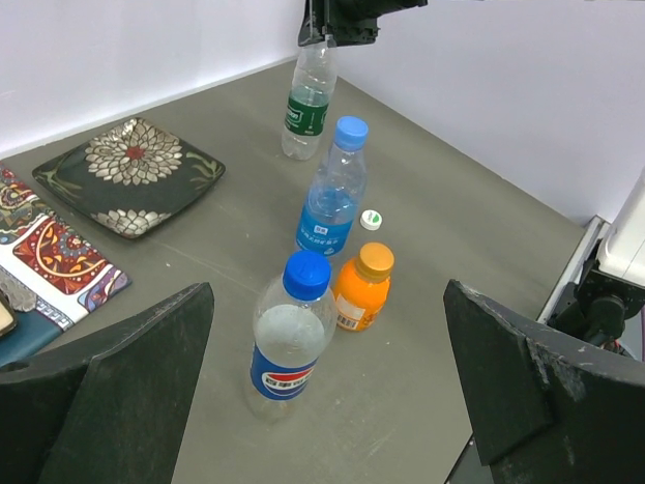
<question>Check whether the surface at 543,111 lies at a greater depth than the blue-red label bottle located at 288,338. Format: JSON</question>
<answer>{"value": true}</answer>
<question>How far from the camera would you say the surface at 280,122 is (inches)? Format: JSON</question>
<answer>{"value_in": 29.8}</answer>
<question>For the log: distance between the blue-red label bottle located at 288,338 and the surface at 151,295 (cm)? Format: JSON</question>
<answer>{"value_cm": 26.5}</answer>
